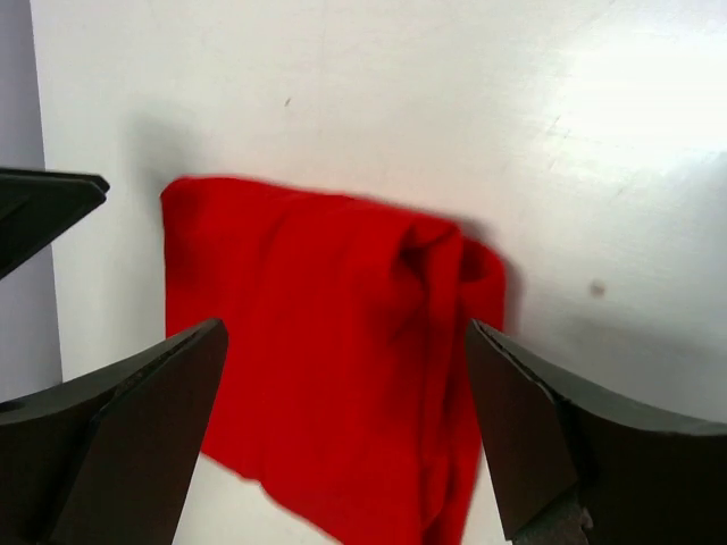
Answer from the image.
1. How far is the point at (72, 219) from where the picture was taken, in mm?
about 253 mm
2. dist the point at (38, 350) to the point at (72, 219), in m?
about 0.629 m
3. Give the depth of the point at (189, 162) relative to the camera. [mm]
about 362 mm
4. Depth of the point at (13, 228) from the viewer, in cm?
about 23.8 cm
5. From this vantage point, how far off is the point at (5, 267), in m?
about 0.240 m
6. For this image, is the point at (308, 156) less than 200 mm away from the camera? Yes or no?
no
